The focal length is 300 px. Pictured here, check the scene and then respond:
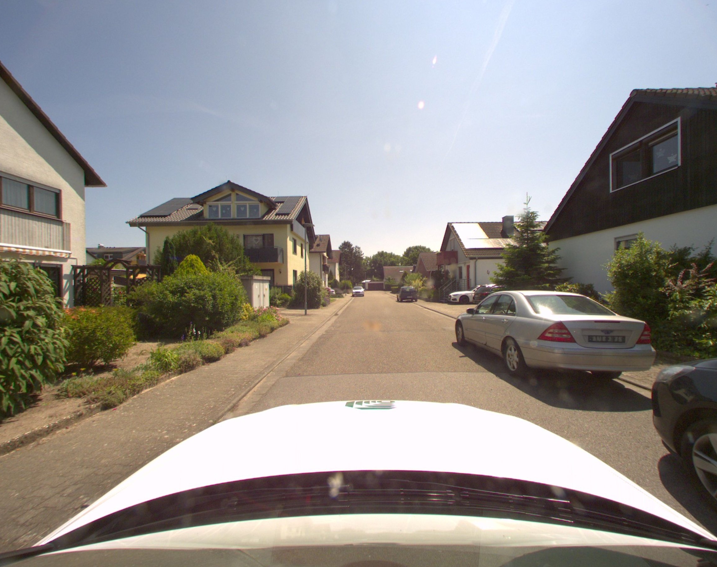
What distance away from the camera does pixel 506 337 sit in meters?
5.37

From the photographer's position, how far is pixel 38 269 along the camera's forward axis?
375 centimetres

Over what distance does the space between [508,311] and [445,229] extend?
26369mm

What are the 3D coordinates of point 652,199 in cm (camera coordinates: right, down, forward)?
(871, -245, 881)

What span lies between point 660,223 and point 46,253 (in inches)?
764

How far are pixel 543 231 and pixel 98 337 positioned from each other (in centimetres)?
1604

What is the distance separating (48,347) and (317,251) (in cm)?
4010

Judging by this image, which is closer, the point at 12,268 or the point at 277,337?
the point at 12,268

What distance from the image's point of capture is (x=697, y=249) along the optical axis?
7.66 metres

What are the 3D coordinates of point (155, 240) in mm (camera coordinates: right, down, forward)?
(-16103, -3313, 24685)

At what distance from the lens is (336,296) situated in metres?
39.6

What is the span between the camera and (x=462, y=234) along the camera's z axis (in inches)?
1053

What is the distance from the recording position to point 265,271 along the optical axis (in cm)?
2497

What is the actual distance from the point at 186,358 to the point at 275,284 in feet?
63.2

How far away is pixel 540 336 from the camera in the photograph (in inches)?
174

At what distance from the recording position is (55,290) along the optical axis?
12.8ft

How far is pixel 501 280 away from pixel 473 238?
1464cm

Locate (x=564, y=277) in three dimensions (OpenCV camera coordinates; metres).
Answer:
(8.96, -0.27, 12.99)

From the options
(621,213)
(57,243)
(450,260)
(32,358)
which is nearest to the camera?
(32,358)

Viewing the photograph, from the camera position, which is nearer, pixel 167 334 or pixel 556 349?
pixel 556 349

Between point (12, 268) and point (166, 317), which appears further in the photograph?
point (166, 317)

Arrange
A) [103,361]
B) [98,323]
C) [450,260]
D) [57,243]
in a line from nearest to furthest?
1. [98,323]
2. [103,361]
3. [57,243]
4. [450,260]

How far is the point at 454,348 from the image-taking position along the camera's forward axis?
7.06 m
